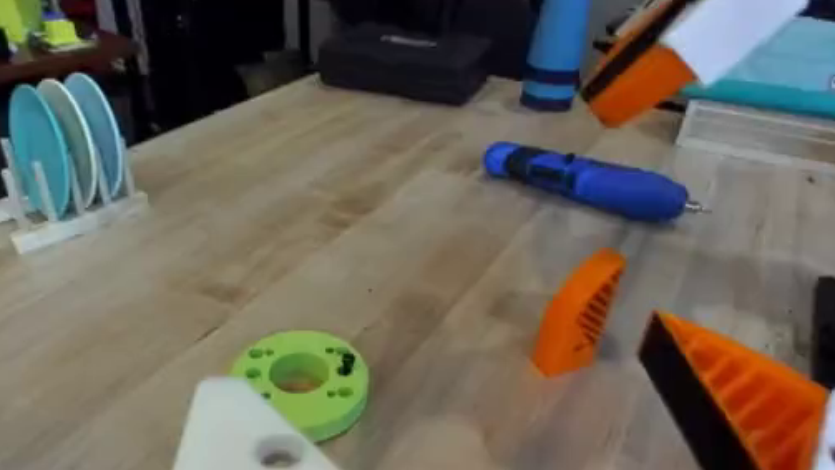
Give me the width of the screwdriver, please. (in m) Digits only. 0.045
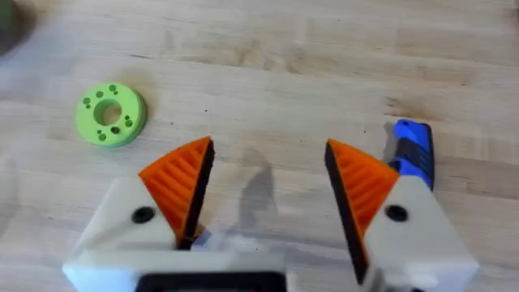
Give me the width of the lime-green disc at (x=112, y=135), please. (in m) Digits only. 0.091
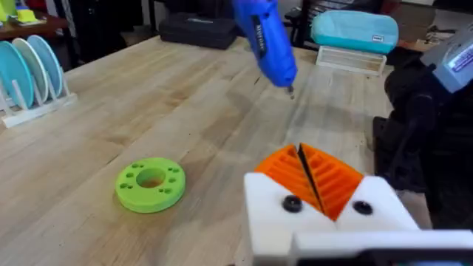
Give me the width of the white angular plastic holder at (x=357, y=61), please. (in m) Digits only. 0.057
